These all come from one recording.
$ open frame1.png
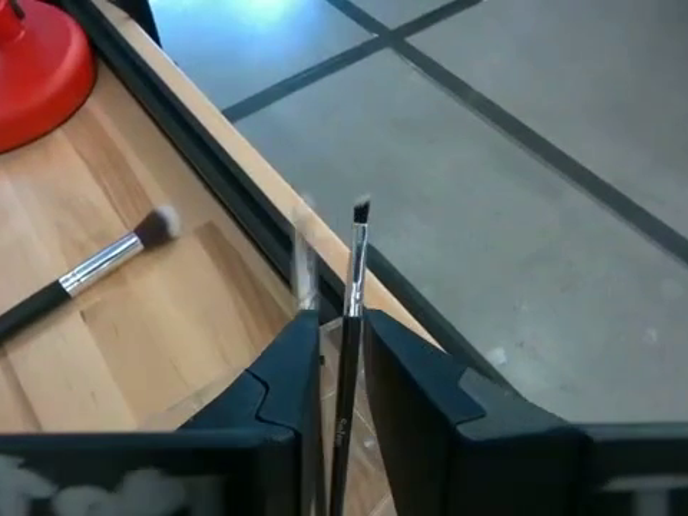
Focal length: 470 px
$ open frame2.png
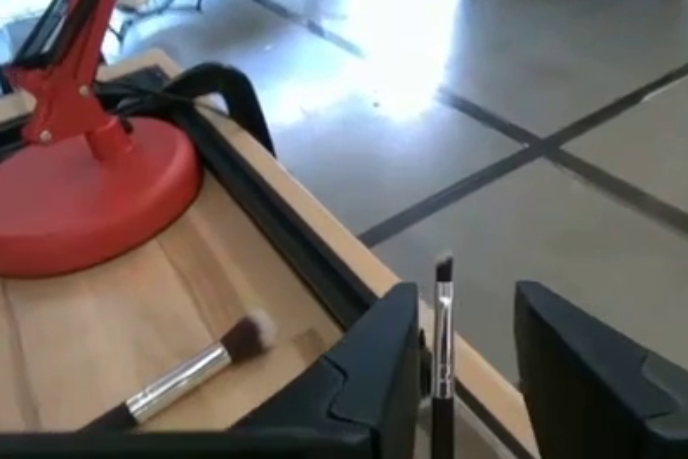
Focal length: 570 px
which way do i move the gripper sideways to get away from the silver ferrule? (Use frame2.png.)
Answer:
right
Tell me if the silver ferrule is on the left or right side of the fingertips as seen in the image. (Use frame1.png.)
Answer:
left
